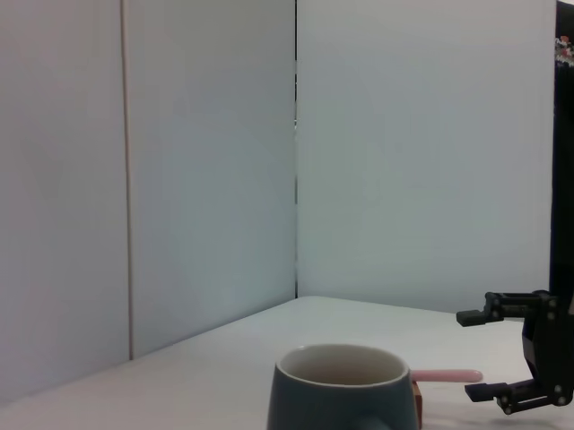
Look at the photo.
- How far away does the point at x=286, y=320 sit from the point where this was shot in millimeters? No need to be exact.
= 780
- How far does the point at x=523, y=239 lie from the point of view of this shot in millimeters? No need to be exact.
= 770
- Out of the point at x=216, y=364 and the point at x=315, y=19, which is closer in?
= point at x=216, y=364
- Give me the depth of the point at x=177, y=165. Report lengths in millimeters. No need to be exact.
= 655
